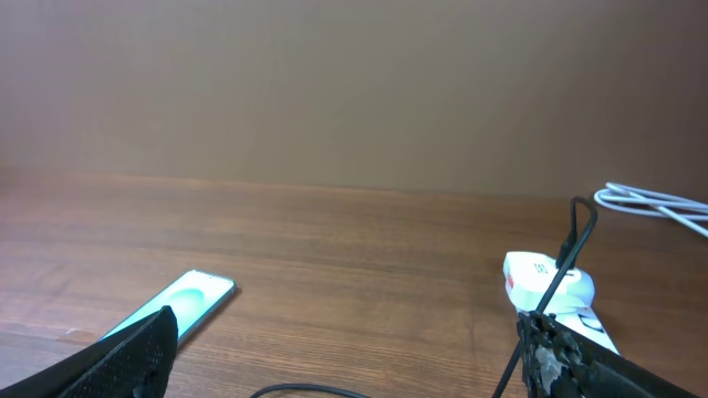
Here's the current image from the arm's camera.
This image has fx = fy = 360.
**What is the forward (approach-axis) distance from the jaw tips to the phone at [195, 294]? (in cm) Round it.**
Roughly 23 cm

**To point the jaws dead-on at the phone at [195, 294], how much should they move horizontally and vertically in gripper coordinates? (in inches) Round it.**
6 in left and 7 in down

